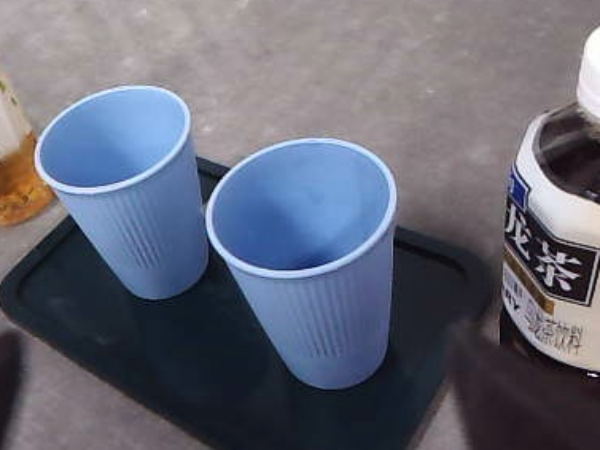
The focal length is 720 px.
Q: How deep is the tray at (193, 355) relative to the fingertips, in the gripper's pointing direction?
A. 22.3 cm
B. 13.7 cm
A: A
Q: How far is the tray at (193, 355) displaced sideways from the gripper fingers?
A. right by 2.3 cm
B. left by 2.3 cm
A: B
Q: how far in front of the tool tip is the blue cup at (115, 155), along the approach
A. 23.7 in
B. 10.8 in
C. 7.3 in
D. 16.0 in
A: B
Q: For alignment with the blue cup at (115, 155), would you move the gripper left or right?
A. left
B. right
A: A
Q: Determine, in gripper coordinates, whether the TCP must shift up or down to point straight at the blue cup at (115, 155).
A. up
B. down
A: B
